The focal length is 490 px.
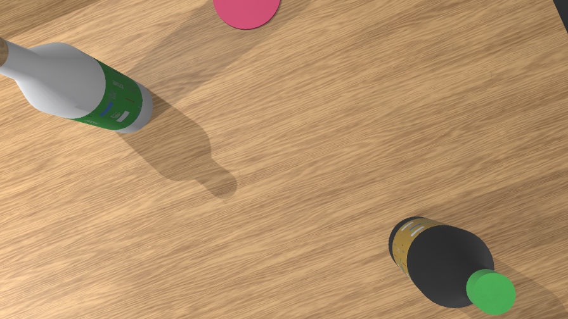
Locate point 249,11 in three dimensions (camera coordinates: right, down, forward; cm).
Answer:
(-4.8, -20.7, 68.8)

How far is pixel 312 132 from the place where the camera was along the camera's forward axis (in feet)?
2.213

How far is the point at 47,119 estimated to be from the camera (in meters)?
0.708

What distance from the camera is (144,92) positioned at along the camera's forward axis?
0.671 m

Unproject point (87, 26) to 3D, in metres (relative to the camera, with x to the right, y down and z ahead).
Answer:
(-0.285, -0.193, 0.711)

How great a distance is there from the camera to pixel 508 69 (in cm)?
65.7

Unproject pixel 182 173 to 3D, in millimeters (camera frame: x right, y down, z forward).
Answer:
(-142, 19, 687)

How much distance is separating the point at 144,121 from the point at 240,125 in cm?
13.4

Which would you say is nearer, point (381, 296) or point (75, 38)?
point (381, 296)

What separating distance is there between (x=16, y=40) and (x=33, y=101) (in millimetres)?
287

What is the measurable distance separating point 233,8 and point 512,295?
515 mm

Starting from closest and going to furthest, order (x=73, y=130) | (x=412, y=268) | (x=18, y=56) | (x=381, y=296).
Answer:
(x=18, y=56) → (x=412, y=268) → (x=381, y=296) → (x=73, y=130)

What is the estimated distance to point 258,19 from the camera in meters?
0.686

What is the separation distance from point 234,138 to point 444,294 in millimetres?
357

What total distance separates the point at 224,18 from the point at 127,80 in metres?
0.167

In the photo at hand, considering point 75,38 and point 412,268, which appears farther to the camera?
point 75,38

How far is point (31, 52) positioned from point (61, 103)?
6.3 cm

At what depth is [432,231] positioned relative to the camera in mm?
477

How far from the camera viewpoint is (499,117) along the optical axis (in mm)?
654

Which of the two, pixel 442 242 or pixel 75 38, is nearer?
pixel 442 242

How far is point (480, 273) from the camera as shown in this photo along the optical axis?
362 mm

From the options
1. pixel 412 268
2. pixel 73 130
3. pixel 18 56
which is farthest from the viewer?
pixel 73 130

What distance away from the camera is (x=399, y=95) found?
667 millimetres
